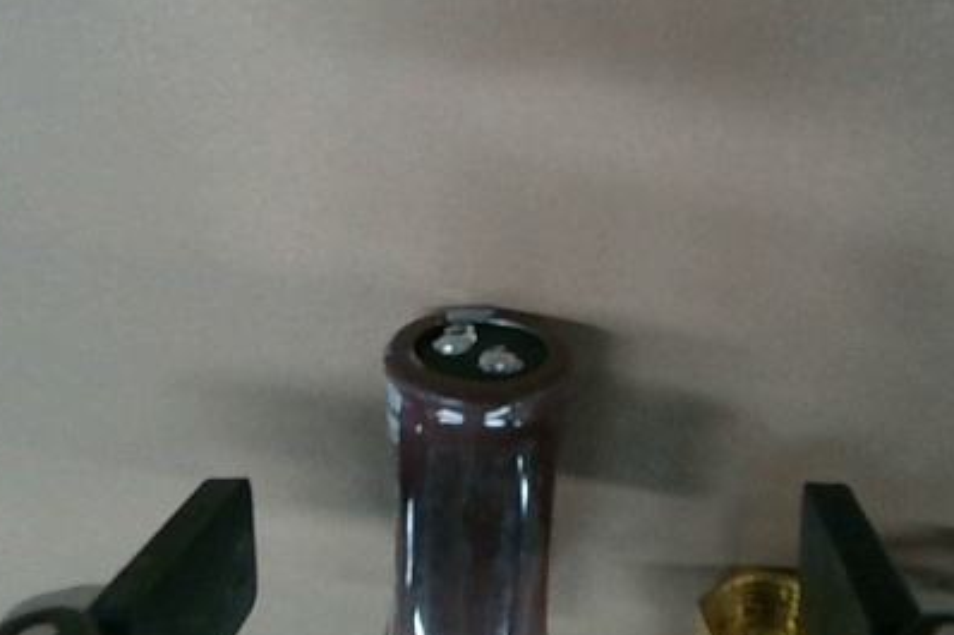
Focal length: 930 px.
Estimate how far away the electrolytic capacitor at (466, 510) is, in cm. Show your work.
Real size ≈ 2.4 cm
Opposite edges: (399, 510), (550, 510)
Size in the image = 550 − 399 = 151 px
Distance = focal length × real size ÷ size in the image = 930 × 2.4 ÷ 151 = 14.8 cm
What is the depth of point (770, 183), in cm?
15.3
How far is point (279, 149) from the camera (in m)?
0.156
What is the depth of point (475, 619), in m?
0.150
